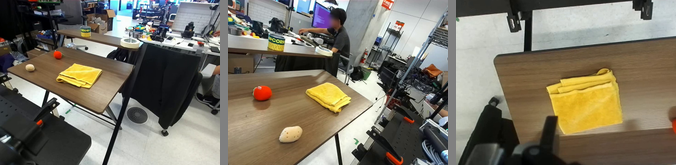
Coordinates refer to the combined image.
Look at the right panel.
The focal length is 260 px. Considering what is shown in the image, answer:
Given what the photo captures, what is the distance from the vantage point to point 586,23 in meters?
1.294

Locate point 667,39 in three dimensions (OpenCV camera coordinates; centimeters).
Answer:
(24.7, -10.5, 61.5)

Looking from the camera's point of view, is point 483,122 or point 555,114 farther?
point 483,122

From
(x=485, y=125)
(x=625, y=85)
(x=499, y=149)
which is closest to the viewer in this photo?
(x=499, y=149)

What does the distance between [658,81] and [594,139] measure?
26.9 cm

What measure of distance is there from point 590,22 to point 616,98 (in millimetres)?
703

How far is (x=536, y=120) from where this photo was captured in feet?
2.545

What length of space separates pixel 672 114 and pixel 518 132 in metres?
0.470

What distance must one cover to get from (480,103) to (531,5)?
1175mm

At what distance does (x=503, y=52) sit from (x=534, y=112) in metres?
0.754

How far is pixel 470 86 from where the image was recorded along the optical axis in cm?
156.1

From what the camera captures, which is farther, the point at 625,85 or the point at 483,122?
the point at 483,122

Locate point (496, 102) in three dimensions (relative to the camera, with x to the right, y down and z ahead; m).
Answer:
(-0.415, 0.121, 1.583)

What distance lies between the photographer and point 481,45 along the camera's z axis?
1.420 m

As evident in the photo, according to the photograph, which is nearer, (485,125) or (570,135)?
(570,135)

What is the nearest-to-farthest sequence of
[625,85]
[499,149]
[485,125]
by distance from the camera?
1. [499,149]
2. [625,85]
3. [485,125]

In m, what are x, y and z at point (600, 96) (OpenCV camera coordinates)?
(0.091, 0.038, 0.681)

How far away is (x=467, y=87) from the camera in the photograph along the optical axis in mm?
1566

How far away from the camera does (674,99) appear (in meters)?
0.695

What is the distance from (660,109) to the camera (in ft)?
2.345

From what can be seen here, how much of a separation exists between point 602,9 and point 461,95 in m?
0.974

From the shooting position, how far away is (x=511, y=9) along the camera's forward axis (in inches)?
21.23

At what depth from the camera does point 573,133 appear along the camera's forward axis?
0.787 meters
